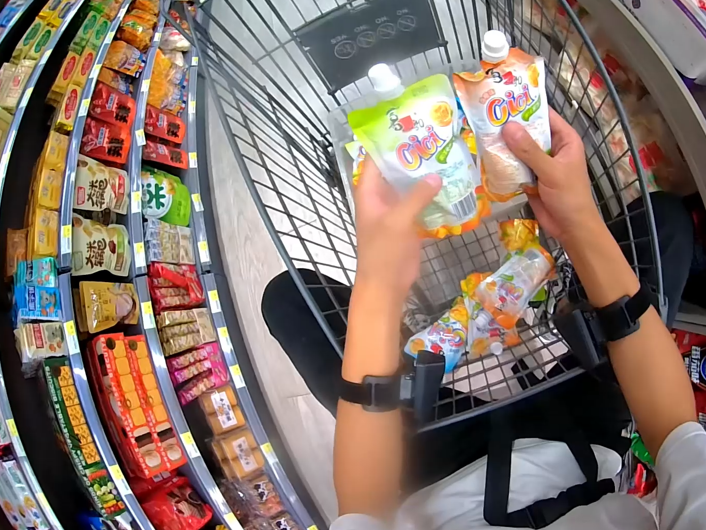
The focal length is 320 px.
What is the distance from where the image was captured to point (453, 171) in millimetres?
247

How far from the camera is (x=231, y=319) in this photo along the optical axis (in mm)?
1255

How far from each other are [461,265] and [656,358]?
42.3 centimetres

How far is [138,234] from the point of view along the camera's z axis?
93.8 centimetres

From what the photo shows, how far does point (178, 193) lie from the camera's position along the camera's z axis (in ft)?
3.85

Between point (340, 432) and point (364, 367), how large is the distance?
78 mm

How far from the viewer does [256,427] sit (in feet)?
3.65

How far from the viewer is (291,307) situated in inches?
18.43

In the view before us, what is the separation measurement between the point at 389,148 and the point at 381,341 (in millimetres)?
166

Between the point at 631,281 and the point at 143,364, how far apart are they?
115.9 centimetres

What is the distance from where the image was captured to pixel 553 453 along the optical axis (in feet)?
0.98

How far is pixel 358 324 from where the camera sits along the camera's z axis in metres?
0.28

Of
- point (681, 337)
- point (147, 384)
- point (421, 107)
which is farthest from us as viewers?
point (147, 384)

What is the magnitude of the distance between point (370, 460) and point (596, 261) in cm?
28.7

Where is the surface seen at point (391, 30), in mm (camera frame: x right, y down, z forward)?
(46, -403, 439)

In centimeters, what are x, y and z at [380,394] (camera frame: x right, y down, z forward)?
(2.2, 12.0, 27.8)

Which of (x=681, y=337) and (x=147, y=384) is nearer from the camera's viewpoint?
(x=681, y=337)

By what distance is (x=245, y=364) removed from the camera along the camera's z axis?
4.026 ft

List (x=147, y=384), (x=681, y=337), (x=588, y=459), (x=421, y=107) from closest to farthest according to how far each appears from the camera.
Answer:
(x=421, y=107) < (x=588, y=459) < (x=681, y=337) < (x=147, y=384)

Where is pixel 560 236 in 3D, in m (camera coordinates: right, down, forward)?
(0.190, -0.028, 0.249)

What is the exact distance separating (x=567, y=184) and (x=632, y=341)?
16.4 centimetres
